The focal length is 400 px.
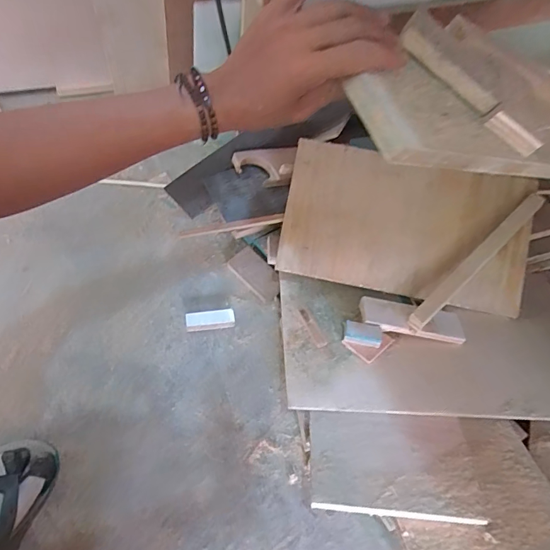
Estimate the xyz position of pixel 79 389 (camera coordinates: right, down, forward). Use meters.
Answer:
(-0.305, 0.177, 0.610)

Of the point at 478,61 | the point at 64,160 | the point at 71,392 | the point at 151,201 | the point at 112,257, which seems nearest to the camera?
the point at 64,160

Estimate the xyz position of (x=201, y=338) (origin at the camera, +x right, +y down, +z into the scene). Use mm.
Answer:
(-128, 106, 681)

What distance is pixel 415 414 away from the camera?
55.0 centimetres

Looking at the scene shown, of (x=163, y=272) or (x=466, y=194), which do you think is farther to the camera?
(x=163, y=272)

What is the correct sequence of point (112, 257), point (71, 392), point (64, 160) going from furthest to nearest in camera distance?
point (112, 257) → point (71, 392) → point (64, 160)

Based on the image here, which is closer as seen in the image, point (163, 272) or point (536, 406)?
point (536, 406)

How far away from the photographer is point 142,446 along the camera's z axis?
57.9 cm

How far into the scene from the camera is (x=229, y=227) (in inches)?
25.91

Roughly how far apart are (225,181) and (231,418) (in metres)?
0.407

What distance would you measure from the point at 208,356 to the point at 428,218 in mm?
417

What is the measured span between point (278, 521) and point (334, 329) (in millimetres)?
266

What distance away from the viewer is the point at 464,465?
20.24 inches

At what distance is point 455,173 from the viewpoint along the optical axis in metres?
0.664

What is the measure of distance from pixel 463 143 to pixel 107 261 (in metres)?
0.631

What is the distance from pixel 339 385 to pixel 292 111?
38.1 centimetres

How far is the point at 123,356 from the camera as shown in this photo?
0.644 m

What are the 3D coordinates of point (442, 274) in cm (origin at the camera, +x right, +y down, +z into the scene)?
(25.8, -0.4, 65.4)

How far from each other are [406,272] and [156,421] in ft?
1.463

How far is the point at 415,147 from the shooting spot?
270 mm

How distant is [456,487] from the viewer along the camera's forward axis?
498 millimetres

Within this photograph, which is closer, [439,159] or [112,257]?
[439,159]

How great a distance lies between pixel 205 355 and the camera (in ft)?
2.181
